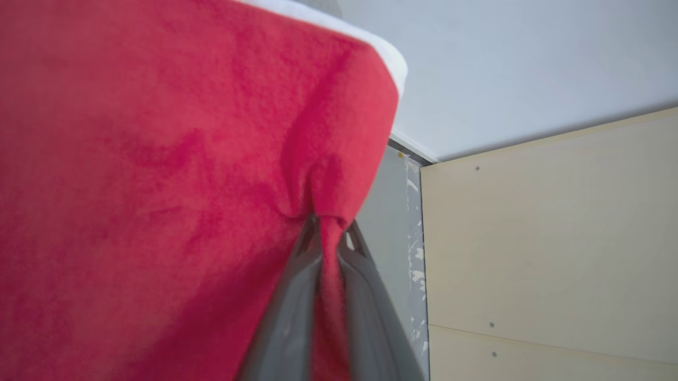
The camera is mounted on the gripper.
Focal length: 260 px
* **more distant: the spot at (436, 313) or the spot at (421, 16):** The spot at (436, 313).
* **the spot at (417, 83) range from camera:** 527 millimeters.
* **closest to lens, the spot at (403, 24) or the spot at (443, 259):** The spot at (403, 24).
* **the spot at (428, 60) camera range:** 470 millimeters.
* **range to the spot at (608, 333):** 442 millimeters.
